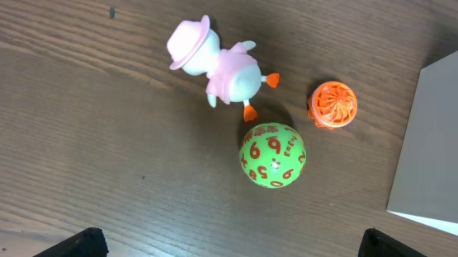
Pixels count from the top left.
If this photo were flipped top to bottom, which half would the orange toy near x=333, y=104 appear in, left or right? Right.
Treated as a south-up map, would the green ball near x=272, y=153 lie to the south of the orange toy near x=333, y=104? No.
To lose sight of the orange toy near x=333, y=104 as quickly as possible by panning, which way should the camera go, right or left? Left.
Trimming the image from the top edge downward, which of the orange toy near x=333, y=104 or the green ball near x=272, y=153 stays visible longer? The green ball.
